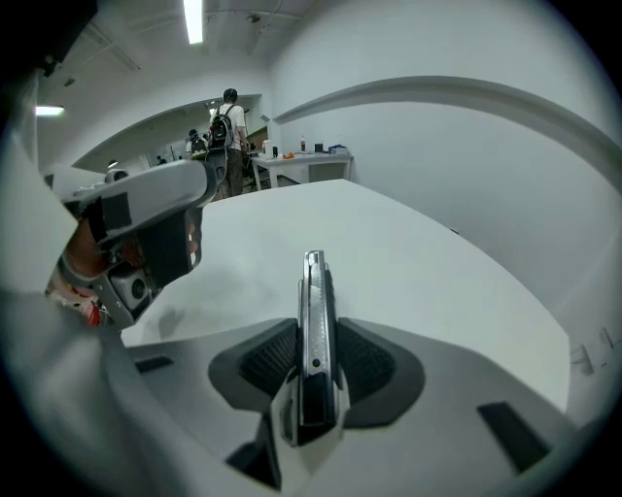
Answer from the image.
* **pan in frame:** nope
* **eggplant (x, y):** no eggplant visible
